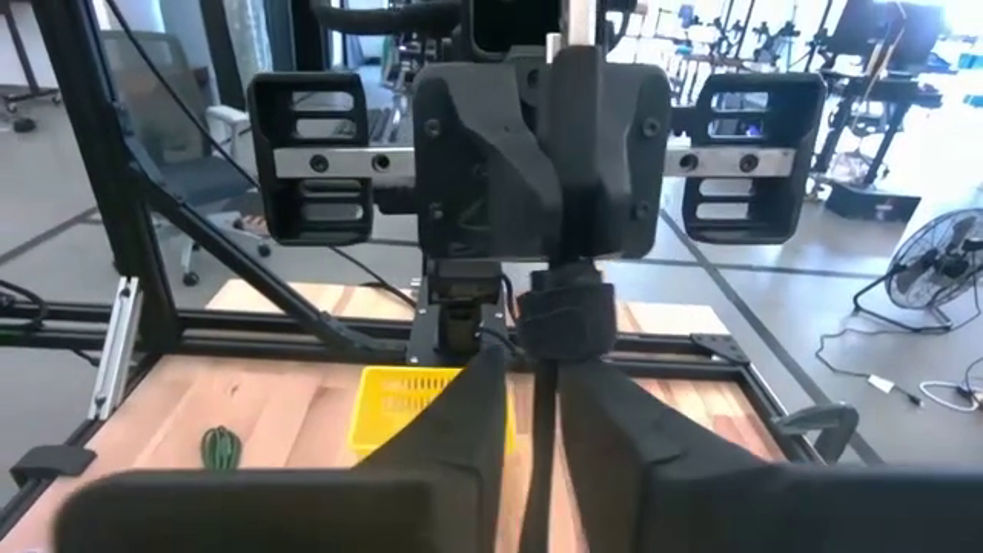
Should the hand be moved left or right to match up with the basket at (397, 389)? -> My answer: left.
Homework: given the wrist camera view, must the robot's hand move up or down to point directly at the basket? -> Down from the camera's view.
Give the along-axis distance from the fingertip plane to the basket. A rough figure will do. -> 36 cm from the fingertips.
